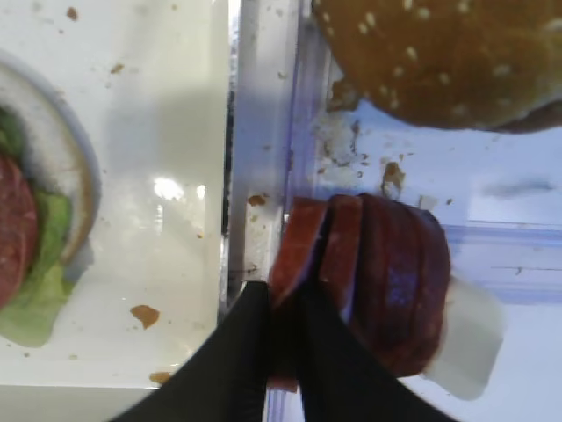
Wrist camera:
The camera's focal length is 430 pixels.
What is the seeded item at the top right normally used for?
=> It is a bun, used to hold the fillings of a burger or sandwich.
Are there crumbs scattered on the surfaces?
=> Yes, there are brown crumbs scattered around.
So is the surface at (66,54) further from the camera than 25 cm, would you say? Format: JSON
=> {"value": false}
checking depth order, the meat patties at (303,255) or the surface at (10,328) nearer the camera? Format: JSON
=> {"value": "meat patties at (303,255)"}
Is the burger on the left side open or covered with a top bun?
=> Open, with no top bun
